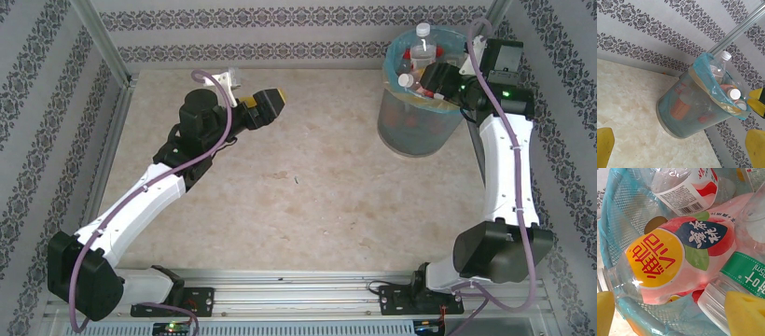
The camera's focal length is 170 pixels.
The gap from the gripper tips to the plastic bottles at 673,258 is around 3.1 centimeters.
